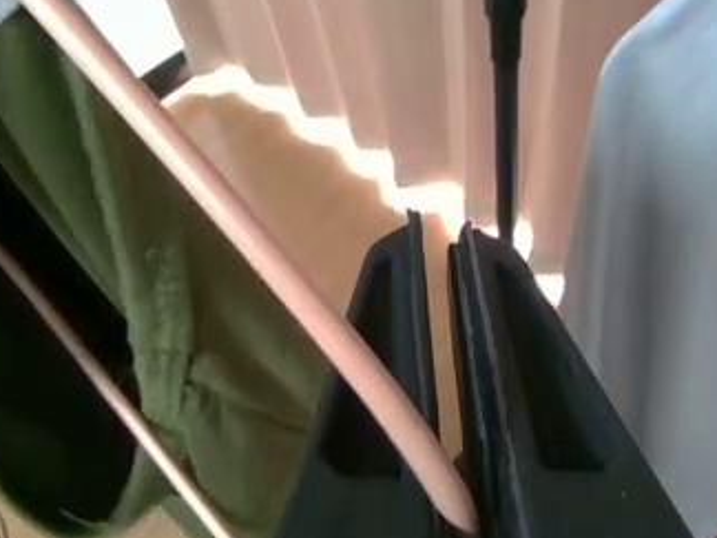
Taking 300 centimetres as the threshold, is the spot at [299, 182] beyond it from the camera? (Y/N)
N

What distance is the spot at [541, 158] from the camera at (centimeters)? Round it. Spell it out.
one hundred seven centimetres

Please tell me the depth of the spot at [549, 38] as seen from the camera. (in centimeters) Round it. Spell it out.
ninety-one centimetres

